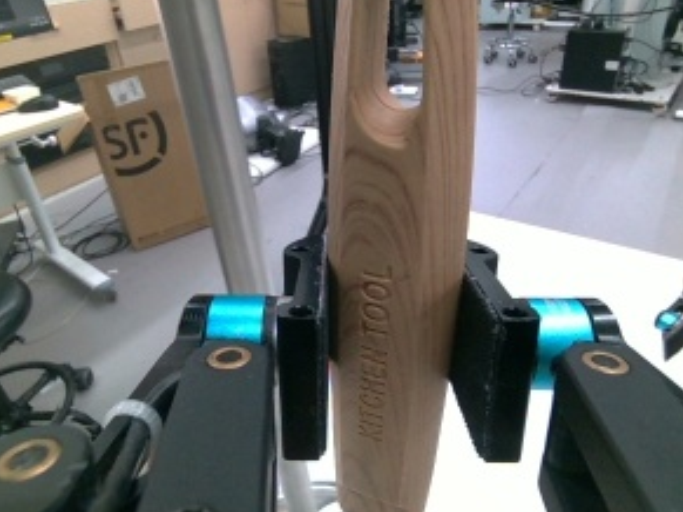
Comparing the pole @ x=207, y=137 and the handle @ x=390, y=325, the more distant object is the pole.
Relative to the camera, the point at x=80, y=156 sits at a depth of 2471 millimeters.
Relative to the camera, the point at x=149, y=299 sits at a depth of 1695 millimeters.
In this image, the depth of the point at x=350, y=278 is roughly 93 millimeters.
The distance between the lens and the point at x=627, y=116 is 2798 millimeters.
The pole @ x=207, y=137 and the point at x=200, y=407 sit about 131 millimeters from each other.
